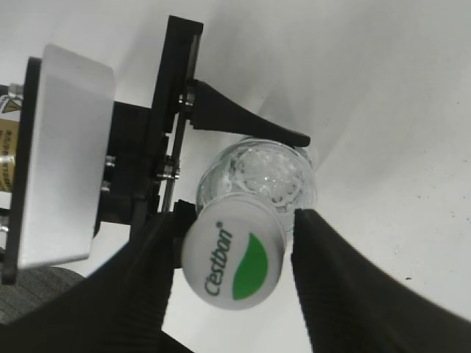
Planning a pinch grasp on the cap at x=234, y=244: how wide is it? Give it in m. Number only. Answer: 0.031
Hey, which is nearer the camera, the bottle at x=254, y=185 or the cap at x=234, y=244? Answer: cap
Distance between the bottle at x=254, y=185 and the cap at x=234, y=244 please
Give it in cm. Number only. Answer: 6.0
